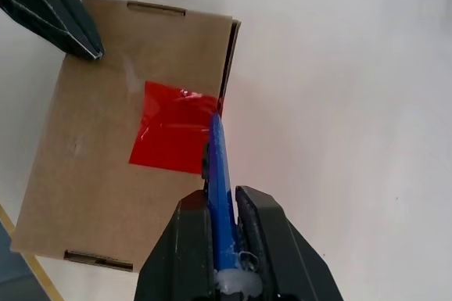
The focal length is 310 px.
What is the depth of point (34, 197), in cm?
13.7
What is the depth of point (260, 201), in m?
0.078
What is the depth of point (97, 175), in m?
0.140
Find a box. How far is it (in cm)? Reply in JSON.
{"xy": [95, 208], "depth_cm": 13.7}
